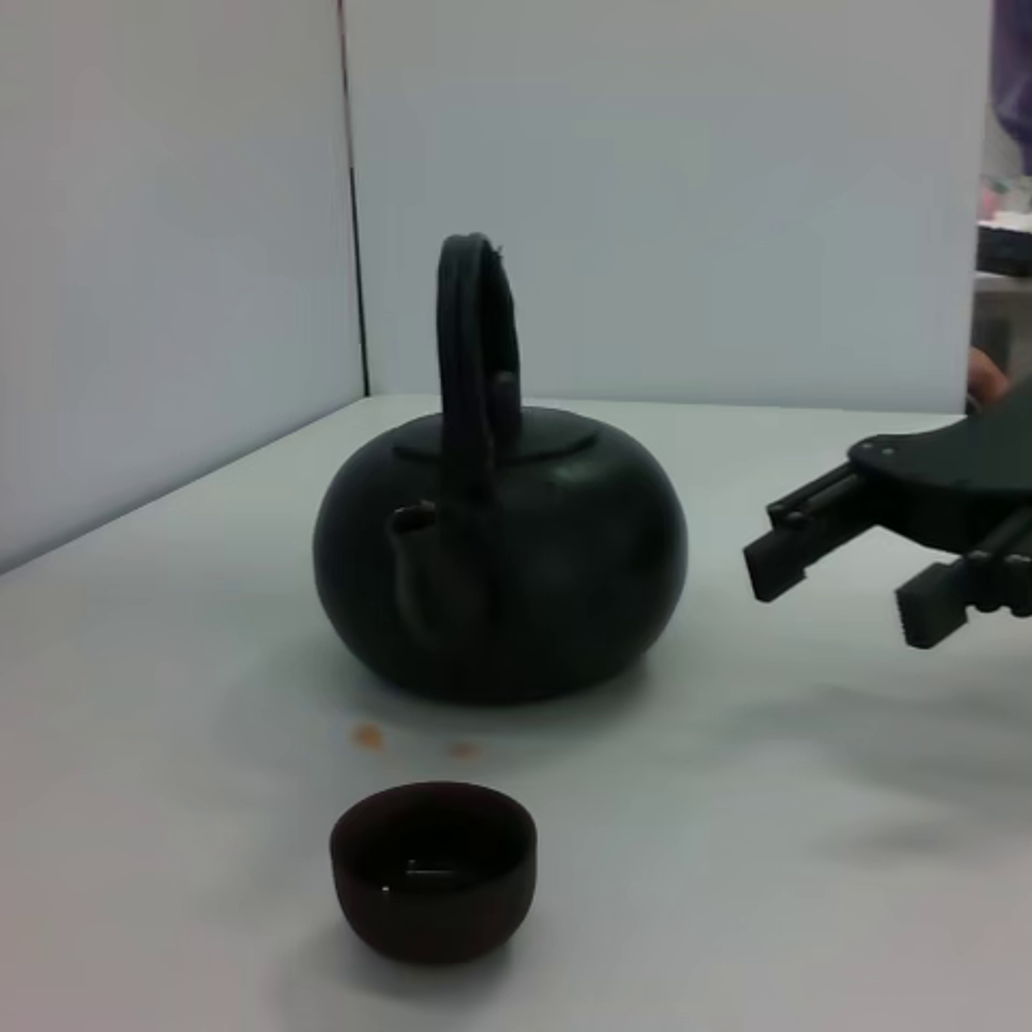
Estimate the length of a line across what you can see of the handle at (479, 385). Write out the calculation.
Physical size ~ 8.7 cm
Endpoints: (475, 235), (483, 497)
Size in pixels = sqrt((483 - 475)**2 + (497 - 235)**2) = 262 px
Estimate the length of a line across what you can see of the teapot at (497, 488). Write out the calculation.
Physical size ~ 11.8 cm
Endpoints: (383, 434), (684, 577)
Size in pixels = sqrt((684 - 383)**2 + (577 - 434)**2) = 333 px
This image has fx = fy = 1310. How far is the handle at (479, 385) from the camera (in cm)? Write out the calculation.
Depth = focal length * physical size / size in pixels = 1310 * 8.7 / 262 = 43.5 cm
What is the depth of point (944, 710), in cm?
43.4
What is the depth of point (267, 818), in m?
0.395
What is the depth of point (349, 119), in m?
0.897
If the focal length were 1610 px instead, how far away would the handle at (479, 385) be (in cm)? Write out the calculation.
Depth = focal length * physical size / size in pixels = 1610 * 8.7 / 262 = 53.5 cm
